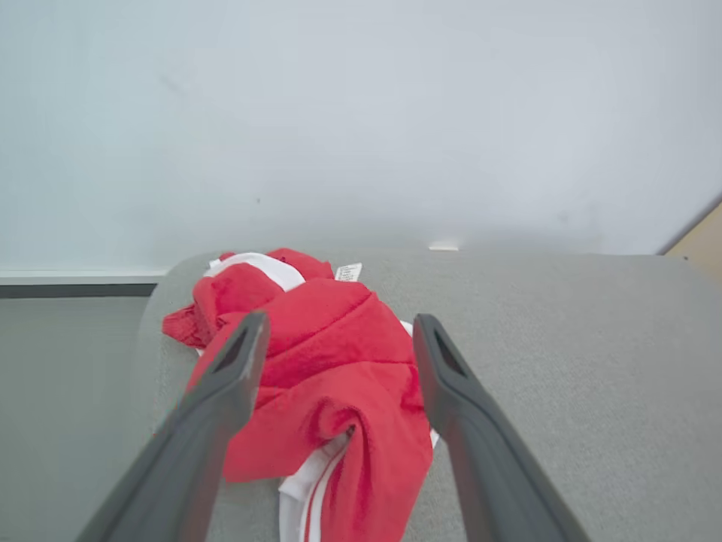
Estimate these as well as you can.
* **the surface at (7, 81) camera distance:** 446 mm
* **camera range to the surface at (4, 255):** 607 mm
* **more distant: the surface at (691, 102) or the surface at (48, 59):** The surface at (691, 102)
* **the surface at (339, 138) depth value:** 594 mm
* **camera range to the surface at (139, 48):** 459 mm
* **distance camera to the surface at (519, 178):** 716 mm
